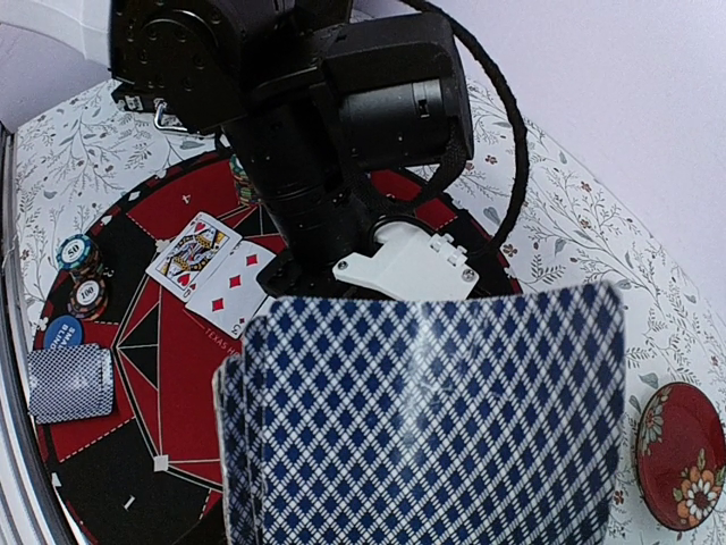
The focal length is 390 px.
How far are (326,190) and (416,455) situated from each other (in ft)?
0.55

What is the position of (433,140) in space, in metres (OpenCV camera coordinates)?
(0.029, -0.054, 0.154)

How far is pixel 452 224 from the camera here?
39.7 cm

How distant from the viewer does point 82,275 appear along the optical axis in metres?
0.30

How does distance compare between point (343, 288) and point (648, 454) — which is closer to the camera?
point (343, 288)

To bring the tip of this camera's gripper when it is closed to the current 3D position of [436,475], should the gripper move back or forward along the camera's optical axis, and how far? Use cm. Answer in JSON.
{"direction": "back", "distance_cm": 4.4}

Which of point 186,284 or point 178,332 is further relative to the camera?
point 186,284

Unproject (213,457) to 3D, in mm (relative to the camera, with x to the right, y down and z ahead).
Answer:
(-115, 143, 256)

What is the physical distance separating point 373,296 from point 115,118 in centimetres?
48.5

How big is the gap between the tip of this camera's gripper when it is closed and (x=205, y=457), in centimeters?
22.2

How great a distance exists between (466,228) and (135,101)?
0.47m

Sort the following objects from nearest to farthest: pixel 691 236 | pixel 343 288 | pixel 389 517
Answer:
pixel 389 517 → pixel 343 288 → pixel 691 236

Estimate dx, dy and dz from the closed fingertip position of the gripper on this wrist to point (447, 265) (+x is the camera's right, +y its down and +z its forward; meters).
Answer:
(0.045, -0.055, 0.118)

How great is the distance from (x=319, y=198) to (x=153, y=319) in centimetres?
21.3

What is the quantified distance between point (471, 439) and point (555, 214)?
0.45 meters

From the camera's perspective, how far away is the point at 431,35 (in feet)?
0.42

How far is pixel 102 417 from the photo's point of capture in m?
0.25

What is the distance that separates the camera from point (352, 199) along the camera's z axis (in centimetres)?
21.4

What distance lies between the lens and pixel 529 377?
0.166 ft

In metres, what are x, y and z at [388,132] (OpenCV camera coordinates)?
(0.010, -0.058, 0.155)

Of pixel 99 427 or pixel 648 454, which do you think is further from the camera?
pixel 648 454

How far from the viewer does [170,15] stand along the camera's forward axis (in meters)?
0.11

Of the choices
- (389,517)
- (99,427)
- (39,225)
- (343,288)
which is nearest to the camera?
(389,517)

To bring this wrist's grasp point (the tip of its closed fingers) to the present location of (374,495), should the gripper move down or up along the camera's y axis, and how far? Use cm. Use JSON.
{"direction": "up", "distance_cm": 2.0}

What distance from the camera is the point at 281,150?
176mm

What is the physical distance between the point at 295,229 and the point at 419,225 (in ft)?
0.24

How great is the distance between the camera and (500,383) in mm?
51
